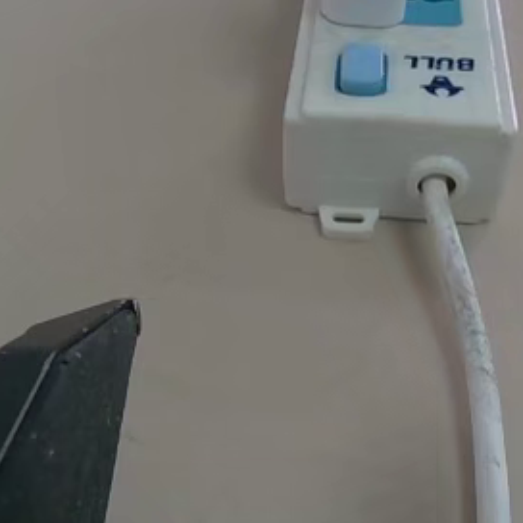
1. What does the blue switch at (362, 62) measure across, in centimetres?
1.2 cm
